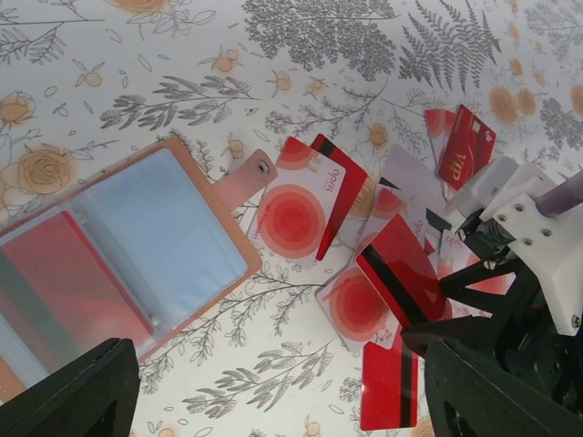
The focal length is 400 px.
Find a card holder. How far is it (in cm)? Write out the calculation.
Position in the image: (111, 266)
Opposite edges: (73, 194), (158, 347)
Apparent span = √((158 − 73)² + (347 − 194)²) = 175 px
Actual span ≈ 10.0 cm
Distance = focal length × actual span / apparent span = 400 × 10.0 / 175 = 22.9 cm
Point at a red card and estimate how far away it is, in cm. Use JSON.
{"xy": [471, 140], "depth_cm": 37.6}
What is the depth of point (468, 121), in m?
0.378
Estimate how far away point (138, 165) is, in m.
0.240
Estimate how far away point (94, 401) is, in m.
0.078
